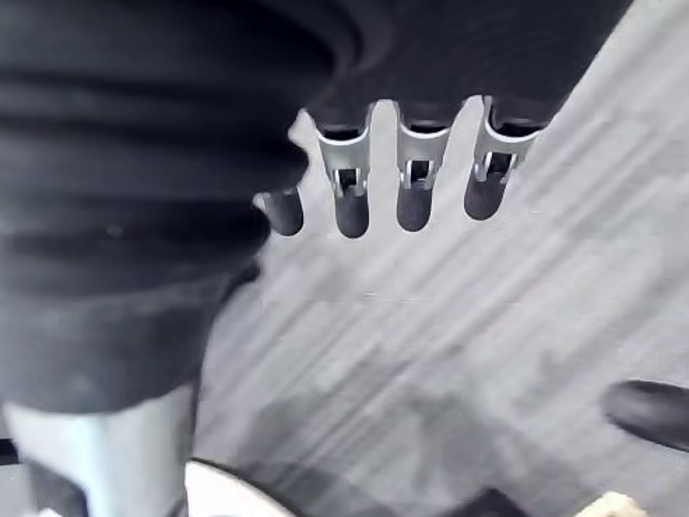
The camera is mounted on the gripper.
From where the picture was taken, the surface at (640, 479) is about 48.7 centimeters away.
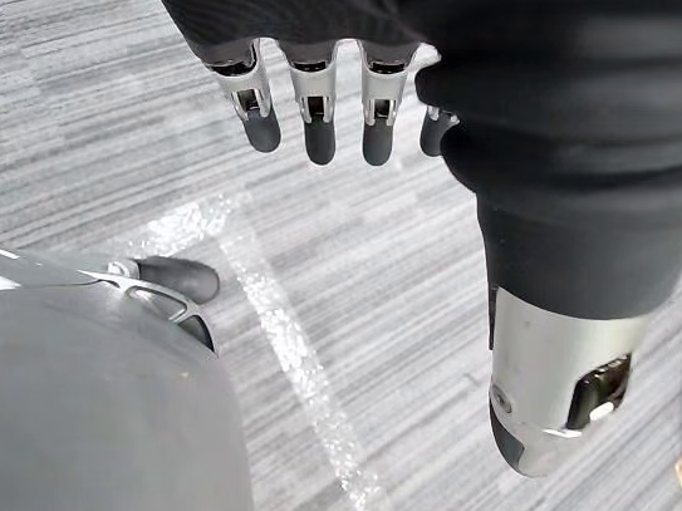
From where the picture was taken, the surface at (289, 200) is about 59.2 centimeters away.
